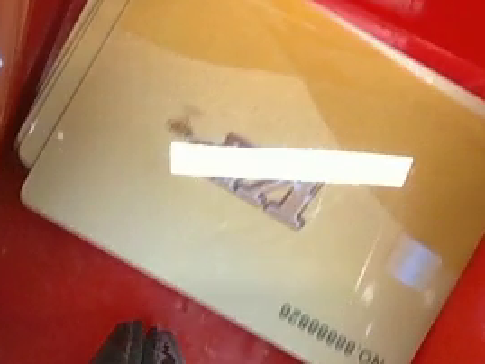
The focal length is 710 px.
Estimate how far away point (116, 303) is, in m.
0.156
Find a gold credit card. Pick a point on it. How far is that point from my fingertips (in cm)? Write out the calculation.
Where the fingertips would meet: at (143, 341), depth ≈ 14.8 cm
Gold credit card: at (210, 83), depth ≈ 13.5 cm
Forward = object depth − fingertip depth = 13.5 − 14.8 = -1.3 cm
Right of the fingertips ≈ 1.3 cm
Down from the fingertips ≈ -5.2 cm
Distance = √(forward² + right² + down²) = √((-1.3)² + 1.3² + (-5.2)²) = 5.5 cm
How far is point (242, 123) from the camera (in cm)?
13.6
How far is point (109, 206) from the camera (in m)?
0.135
